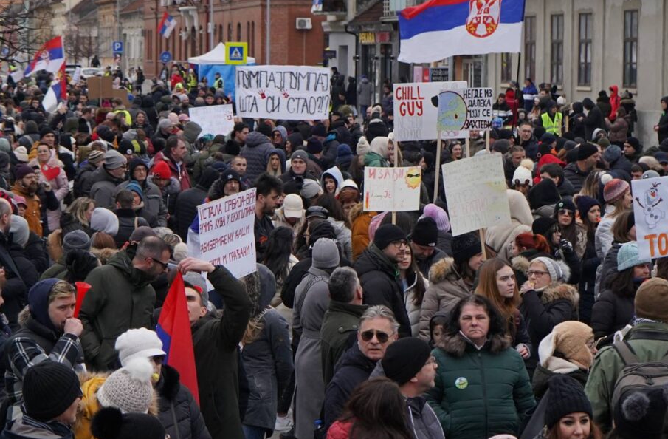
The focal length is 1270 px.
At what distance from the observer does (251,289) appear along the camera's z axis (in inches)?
302

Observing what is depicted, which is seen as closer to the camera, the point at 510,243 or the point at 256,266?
the point at 256,266

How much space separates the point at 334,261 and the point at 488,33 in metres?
8.54

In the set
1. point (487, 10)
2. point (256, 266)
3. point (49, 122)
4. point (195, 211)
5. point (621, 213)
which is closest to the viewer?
point (256, 266)

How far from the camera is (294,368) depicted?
8.26 metres

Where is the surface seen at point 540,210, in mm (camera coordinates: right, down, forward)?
(1864, -83, 11451)

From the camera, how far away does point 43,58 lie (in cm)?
2859

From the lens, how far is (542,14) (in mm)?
40330

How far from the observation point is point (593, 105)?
2666 cm

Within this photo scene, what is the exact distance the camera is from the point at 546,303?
25.1 ft

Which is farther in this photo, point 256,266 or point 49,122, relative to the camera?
point 49,122

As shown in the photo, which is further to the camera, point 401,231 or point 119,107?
point 119,107

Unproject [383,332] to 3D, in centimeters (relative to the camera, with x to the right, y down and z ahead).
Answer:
(23, 54, 603)

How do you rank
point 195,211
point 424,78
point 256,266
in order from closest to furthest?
1. point 256,266
2. point 195,211
3. point 424,78

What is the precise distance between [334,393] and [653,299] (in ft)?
5.34

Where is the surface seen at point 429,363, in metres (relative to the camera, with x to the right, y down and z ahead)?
(0.41, 0.62, 5.43)

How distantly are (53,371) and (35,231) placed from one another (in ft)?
24.6

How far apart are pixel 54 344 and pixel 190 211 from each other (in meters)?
6.36

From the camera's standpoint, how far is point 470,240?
9.57 m

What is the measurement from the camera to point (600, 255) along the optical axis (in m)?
10.2

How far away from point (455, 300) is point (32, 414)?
140 inches

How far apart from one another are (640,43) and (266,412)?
28.3 meters

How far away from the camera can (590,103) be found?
86.2ft
